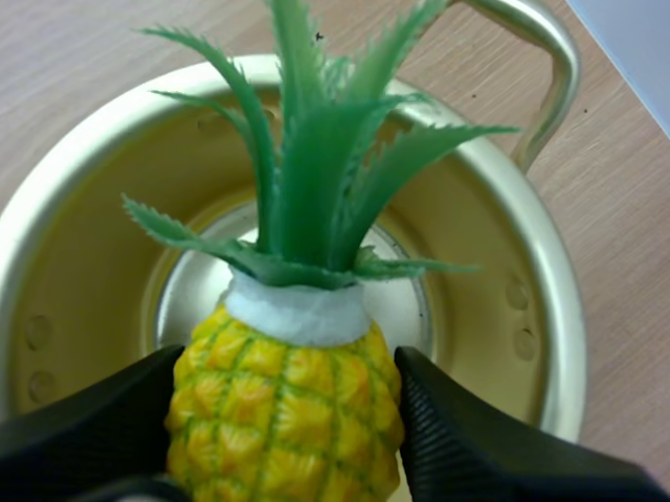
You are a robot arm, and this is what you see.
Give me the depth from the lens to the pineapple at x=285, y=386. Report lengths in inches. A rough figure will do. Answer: About 3 in
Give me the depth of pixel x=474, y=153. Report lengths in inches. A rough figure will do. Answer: About 4 in
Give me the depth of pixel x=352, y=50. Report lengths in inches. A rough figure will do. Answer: About 8 in
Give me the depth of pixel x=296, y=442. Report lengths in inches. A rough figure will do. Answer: About 3 in
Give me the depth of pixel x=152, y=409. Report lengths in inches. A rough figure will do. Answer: About 4 in
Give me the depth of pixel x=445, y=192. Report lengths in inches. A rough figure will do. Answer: About 5 in
